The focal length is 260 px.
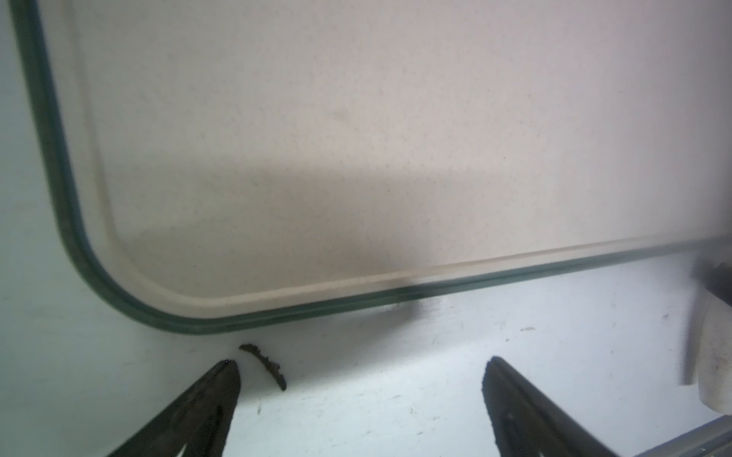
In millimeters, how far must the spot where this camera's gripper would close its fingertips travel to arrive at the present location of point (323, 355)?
19

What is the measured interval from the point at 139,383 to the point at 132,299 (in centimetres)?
2.9

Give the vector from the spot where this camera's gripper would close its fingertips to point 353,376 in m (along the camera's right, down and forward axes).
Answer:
(-0.004, 0.011, 0.015)

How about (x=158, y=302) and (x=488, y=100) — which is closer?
(x=158, y=302)

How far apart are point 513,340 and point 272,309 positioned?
0.121 metres

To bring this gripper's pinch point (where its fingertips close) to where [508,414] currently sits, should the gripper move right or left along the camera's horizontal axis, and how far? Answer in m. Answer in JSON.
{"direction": "right", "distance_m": 0.046}

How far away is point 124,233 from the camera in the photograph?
8.0 centimetres

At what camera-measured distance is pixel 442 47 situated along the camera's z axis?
97 millimetres

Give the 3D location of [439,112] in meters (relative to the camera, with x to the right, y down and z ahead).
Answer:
(0.030, -0.042, 0.101)

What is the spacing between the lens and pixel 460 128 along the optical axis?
104 millimetres

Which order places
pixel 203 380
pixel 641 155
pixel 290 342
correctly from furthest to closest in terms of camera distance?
pixel 641 155
pixel 290 342
pixel 203 380

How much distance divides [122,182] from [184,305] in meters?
0.041

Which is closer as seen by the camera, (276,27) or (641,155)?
(276,27)

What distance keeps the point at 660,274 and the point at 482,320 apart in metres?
0.130

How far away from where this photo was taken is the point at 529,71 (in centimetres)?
10.9

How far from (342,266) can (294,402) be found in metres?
0.056

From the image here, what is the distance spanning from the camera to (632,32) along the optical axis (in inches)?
4.78

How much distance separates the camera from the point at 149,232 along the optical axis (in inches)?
3.20

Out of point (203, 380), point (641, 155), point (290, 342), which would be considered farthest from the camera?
point (641, 155)

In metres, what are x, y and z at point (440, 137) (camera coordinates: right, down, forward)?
(0.031, -0.033, 0.103)

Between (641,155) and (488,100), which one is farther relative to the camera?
(641,155)

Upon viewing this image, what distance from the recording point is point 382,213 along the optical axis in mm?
101

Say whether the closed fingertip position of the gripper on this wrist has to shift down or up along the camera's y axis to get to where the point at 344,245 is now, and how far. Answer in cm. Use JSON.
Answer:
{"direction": "up", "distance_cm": 4.3}

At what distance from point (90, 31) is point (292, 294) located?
0.307 feet

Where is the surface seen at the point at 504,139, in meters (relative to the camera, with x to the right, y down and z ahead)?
(0.061, -0.035, 0.111)

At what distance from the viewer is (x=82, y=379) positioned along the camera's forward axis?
83 millimetres

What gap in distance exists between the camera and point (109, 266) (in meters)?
0.080
